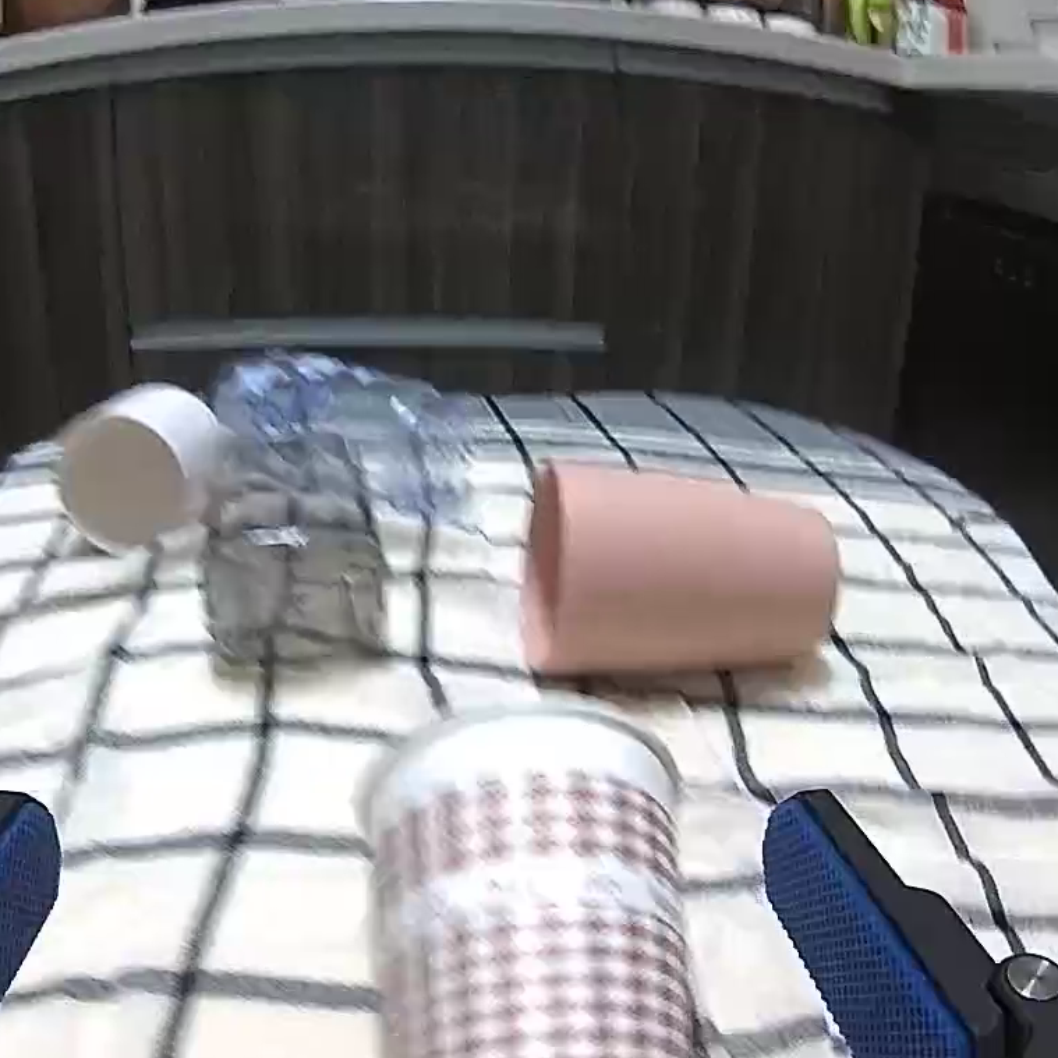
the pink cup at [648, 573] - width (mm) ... 65
